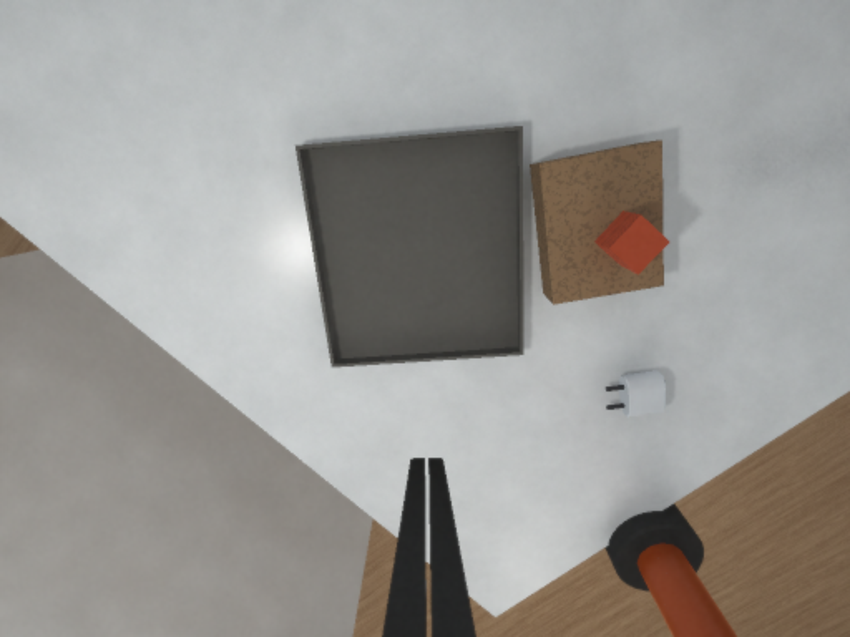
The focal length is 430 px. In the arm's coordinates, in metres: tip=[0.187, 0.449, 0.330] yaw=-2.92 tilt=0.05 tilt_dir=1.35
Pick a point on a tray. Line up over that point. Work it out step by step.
Tray: pixel (417, 244)
Where the gripper would land: (430, 263)
Error right in the image ≈ -0.010 m
Error up in the image ≈ 0.016 m
Image right, in the arm's axes = (cos(yaw), sin(yaw)) = (cos(-2.92), sin(-2.92)) = (-0.976, -0.220)
Image up, in the arm's axes = (-sin(yaw), cos(yaw)) = (0.220, -0.976)
Move = error right × image right + error up × image up = -0.010 × (-0.976, -0.220) + 0.016 × (0.220, -0.976) = (0.013, -0.013) m
New position = tip + move = (0.187, 0.449) + (0.013, -0.013) = (0.200, 0.436) m
Distance to move = √(0.013² + (-0.013)²) = 0.018 m
Already lined up (within 0.02 m)? 0.018 < 0.02, so yes
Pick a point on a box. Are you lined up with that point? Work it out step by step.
Box: pixel (588, 211)
Where the gripper would land: (430, 263)
Error right in the image ≈ 0.115 m
Error up in the image ≈ 0.044 m
Image right, in the arm's axes = (cos(yaw), sin(yaw)) = (cos(-2.92), sin(-2.92)) = (-0.976, -0.220)
Image up, in the arm's axes = (-sin(yaw), cos(yaw)) = (0.220, -0.976)
Move = error right × image right + error up × image up = 0.115 × (-0.976, -0.220) + 0.044 × (0.220, -0.976) = (-0.103, -0.068) m
New position = tip + move = (0.187, 0.449) + (-0.103, -0.068) = (0.084, 0.381) m
Distance to move = √((-0.103)² + (-0.068)²) = 0.123 m
Lined up (within 0.02 m)? 0.123 ≥ 0.02, so no
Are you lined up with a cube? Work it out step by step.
Cube: pixel (631, 241)
Where the gripper would land: (430, 263)
Error right in the image ≈ 0.136 m
Error up in the image ≈ 0.027 m
Image right, in the arm's axes = (cos(yaw), sin(yaw)) = (cos(-2.92), sin(-2.92)) = (-0.976, -0.220)
Image up, in the arm's axes = (-sin(yaw), cos(yaw)) = (0.220, -0.976)
Move = error right × image right + error up × image up = 0.136 × (-0.976, -0.220) + 0.027 × (0.220, -0.976) = (-0.127, -0.056) m
New position = tip + move = (0.187, 0.449) + (-0.127, -0.056) = (0.060, 0.393) m
Distance to move = √((-0.127)² + (-0.056)²) = 0.139 m
Lined up (within 0.02 m)? 0.139 ≥ 0.02, so no
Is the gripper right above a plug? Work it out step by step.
Plug: pixel (639, 393)
Where the gripper would land: (430, 263)
Error right in the image ≈ 0.181 m
Error up in the image ≈ -0.111 m
Image right, in the arm's axes = (cos(yaw), sin(yaw)) = (cos(-2.92), sin(-2.92)) = (-0.976, -0.220)
Image up, in the arm's axes = (-sin(yaw), cos(yaw)) = (0.220, -0.976)
Move = error right × image right + error up × image up = 0.181 × (-0.976, -0.220) + (-0.111) × (0.220, -0.976) = (-0.201, 0.069) m
New position = tip + move = (0.187, 0.449) + (-0.201, 0.069) = (-0.014, 0.518) m
Distance to move = √((-0.201)² + 0.069²) = 0.213 m
Lined up (within 0.02 m)? 0.213 ≥ 0.02, so no
